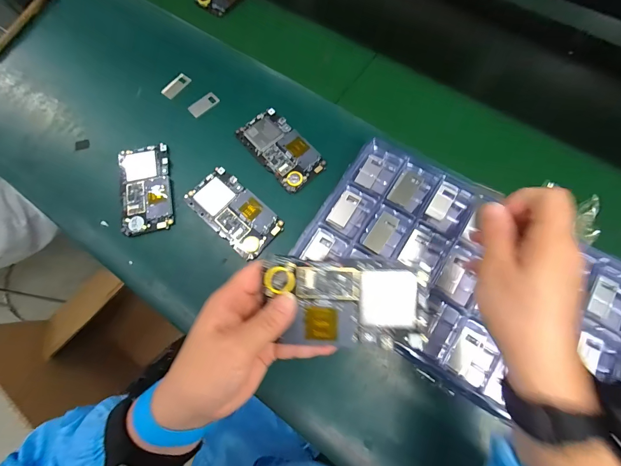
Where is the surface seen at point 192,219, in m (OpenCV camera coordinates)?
(-0.151, -0.017, 0.399)

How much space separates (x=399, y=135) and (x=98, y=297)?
0.732 m

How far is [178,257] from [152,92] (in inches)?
10.46

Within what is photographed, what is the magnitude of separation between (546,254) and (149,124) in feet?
1.618

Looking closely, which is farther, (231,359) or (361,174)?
(361,174)

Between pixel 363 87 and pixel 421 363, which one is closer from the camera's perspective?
pixel 421 363

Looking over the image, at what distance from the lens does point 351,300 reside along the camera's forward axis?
23.7cm

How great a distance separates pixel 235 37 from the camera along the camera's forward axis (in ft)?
1.687

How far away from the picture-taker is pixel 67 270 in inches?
45.75

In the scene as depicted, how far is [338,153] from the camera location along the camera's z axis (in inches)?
18.96

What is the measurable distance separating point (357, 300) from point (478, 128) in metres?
0.545

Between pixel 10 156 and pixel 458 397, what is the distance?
2.202ft

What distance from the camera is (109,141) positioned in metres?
0.453

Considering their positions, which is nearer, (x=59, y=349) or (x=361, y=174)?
(x=361, y=174)

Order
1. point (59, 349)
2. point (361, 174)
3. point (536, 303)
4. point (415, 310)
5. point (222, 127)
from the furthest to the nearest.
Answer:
point (59, 349), point (222, 127), point (361, 174), point (415, 310), point (536, 303)

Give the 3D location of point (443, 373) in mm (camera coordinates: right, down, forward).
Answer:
(134, 141, 313)

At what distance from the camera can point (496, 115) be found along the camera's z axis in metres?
0.600

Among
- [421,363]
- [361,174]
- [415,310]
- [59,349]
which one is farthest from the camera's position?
[59,349]

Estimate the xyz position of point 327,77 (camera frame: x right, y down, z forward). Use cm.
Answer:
(2.8, -26.5, 52.8)

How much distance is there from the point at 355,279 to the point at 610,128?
2.348 feet

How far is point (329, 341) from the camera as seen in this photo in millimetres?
234

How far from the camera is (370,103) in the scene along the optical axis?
0.664 meters

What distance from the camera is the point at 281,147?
422mm
